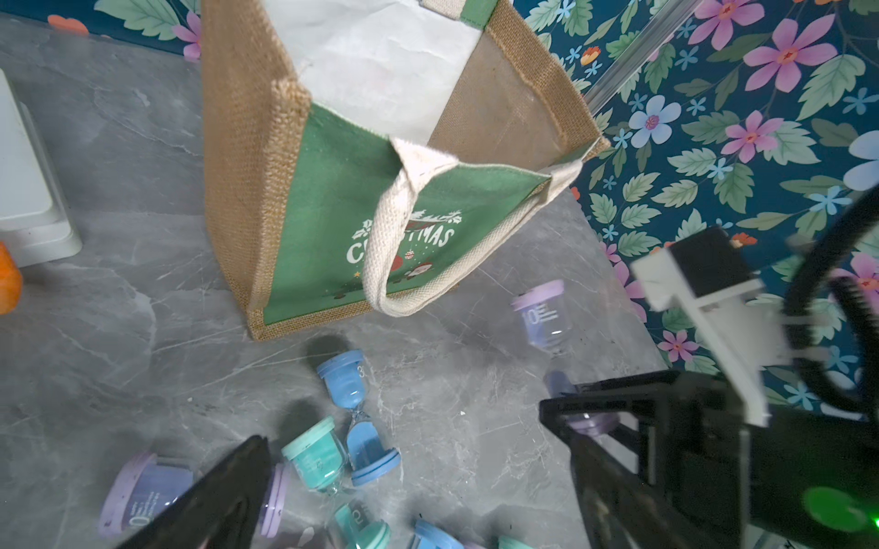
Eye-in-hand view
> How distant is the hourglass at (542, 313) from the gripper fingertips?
Approx. 6 inches
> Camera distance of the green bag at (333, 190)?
Approx. 6 inches
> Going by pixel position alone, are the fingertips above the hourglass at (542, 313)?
No
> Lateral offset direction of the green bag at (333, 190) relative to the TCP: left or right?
Left
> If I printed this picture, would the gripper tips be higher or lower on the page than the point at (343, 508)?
Higher
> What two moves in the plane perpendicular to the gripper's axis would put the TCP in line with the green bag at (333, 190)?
Left by 2 inches and up by 2 inches
